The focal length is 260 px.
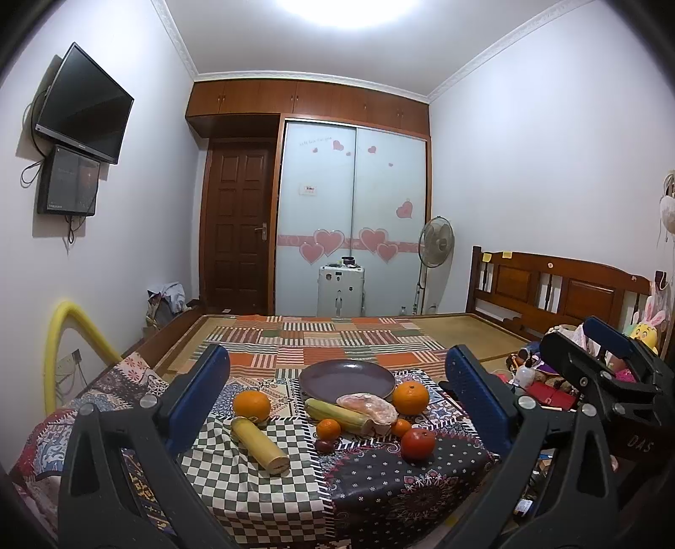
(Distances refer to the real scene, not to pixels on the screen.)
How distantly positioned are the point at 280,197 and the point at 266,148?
3.098ft

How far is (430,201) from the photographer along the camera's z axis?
2.497m

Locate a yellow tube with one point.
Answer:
(52, 347)

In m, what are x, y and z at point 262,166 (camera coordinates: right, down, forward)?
(-0.883, -1.230, 2.736)

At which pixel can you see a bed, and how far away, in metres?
(443, 333), 1.377 metres

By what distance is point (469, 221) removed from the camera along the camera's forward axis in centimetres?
189.8

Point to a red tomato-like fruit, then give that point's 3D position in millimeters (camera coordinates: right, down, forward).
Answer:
(417, 444), at (106, 230, 281)

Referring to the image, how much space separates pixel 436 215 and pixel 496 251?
37.36 inches

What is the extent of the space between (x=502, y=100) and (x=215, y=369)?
85.55 inches

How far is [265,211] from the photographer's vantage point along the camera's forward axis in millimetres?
2799

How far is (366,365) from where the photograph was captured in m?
0.562

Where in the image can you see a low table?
[380,498]

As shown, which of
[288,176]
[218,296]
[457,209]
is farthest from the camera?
[218,296]

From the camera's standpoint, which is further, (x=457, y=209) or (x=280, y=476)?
(x=457, y=209)

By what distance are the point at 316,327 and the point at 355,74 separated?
240.1 cm

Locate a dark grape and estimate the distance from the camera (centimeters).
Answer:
(324, 445), 30.8 centimeters

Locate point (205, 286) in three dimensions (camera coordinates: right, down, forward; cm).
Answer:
(-156.8, 15.8, 276.7)

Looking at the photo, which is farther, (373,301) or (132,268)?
(373,301)

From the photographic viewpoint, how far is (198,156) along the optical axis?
8.339ft

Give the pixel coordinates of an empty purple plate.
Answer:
(344, 377)

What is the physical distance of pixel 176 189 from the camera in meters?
2.095

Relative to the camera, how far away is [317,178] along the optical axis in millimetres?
2301

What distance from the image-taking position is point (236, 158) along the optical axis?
105.19 inches
